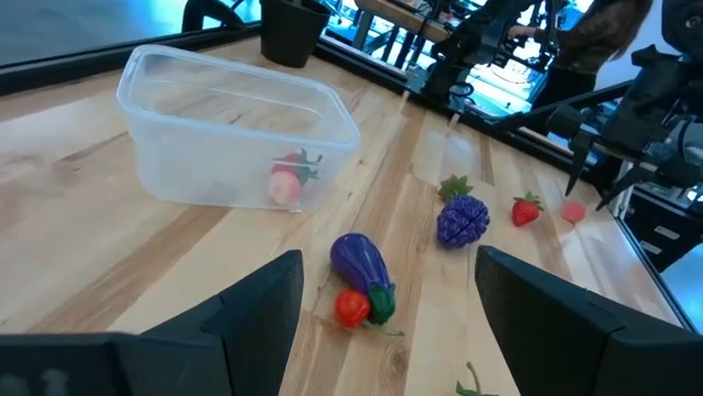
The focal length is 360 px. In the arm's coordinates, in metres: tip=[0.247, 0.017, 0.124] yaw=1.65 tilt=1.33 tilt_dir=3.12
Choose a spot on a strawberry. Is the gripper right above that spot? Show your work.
Strawberry: at (294, 169)
Going straight down, the gripper lands: below the image
Gap right in the image ≈ -0.030 m
Gap up in the image ≈ 0.167 m
Image right, in the arm's axes = (cos(yaw), sin(yaw)) = (cos(1.65), sin(1.65)) = (-0.079, 0.997)
Image up, in the arm's axes = (-sin(yaw), cos(yaw)) = (-0.997, -0.079)
Move = gap right · image right + gap up · image up = -0.030 · (-0.079, 0.997) + 0.167 · (-0.997, -0.079) = (-0.164, -0.043) m
Target = tip + move = (0.247, 0.017) + (-0.164, -0.043) = (0.083, -0.026) m
Distance to move = √((-0.164)² + (-0.043)²) = 0.170 m
Lined up (within 0.02 m)? 0.170 ≥ 0.02, so no
